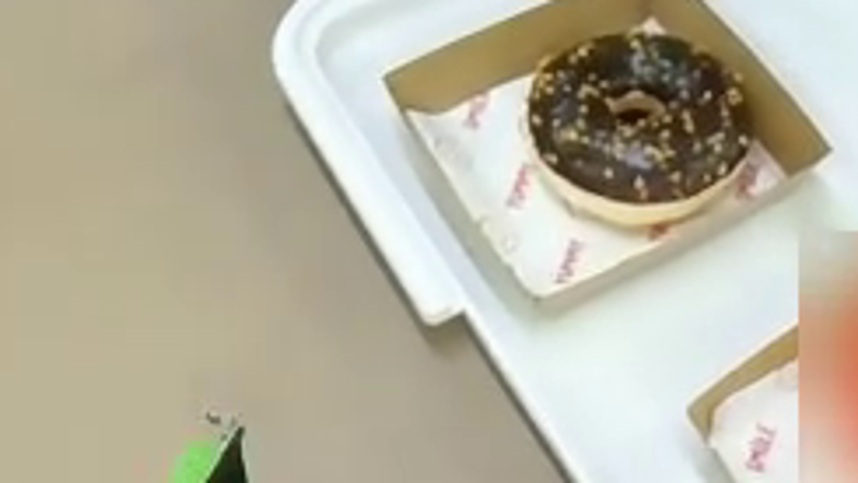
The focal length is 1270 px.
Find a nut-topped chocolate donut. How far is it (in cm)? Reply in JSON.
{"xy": [639, 124], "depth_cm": 51.2}
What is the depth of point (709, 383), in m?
0.477
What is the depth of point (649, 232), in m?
0.512
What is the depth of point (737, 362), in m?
0.483
